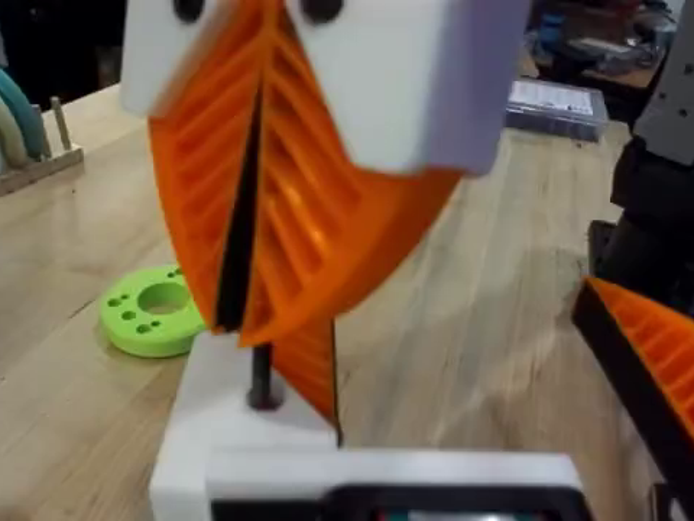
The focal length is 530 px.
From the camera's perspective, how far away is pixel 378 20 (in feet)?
0.322

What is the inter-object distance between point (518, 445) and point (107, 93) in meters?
0.746

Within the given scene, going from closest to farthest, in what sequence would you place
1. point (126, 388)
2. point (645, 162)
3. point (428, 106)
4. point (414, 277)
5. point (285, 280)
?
point (428, 106) → point (285, 280) → point (126, 388) → point (645, 162) → point (414, 277)

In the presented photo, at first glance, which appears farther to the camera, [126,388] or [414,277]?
[414,277]

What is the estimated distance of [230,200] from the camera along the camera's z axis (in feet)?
0.453

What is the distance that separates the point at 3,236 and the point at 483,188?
0.508 m

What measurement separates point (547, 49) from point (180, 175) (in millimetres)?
1436

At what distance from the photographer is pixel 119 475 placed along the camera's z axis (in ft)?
0.974

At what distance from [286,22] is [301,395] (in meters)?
0.107

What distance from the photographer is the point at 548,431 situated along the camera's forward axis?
35.2cm

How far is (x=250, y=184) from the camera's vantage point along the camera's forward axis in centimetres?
13.4

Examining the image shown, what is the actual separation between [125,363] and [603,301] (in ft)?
1.018

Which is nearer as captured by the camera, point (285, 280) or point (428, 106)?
point (428, 106)

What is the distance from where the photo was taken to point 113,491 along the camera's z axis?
289 millimetres

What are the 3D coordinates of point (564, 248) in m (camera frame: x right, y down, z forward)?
(0.222, -0.012, 0.543)

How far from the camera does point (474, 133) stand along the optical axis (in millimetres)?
111

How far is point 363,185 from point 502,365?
12.70 inches

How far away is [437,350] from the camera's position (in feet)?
1.323

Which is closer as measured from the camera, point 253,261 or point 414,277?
point 253,261

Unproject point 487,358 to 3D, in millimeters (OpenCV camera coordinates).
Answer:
(107, 74, 403)

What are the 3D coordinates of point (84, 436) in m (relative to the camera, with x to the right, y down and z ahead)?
(-0.159, 0.107, 0.315)

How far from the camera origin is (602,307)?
0.178 meters

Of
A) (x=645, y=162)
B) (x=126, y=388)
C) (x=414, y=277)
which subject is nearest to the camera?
(x=126, y=388)
